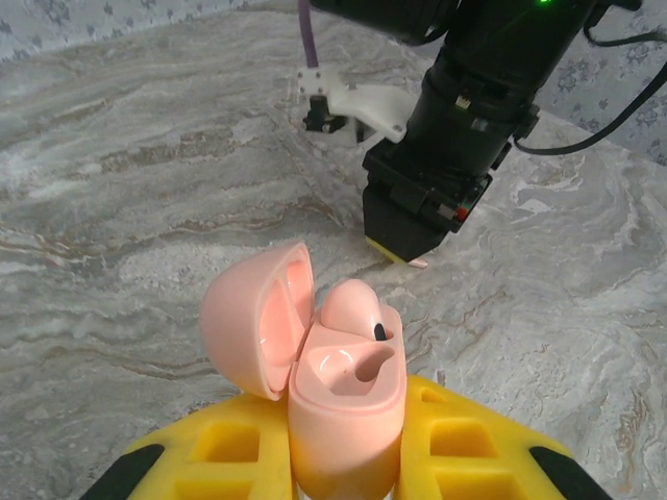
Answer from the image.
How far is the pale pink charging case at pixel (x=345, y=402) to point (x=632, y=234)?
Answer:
approximately 45.3 cm
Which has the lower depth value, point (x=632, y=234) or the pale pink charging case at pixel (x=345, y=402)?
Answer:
the pale pink charging case at pixel (x=345, y=402)
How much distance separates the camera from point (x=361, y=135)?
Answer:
approximately 25.4 cm
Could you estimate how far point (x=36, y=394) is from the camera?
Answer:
approximately 21.1 cm
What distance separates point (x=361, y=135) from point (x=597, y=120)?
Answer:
approximately 49.5 cm
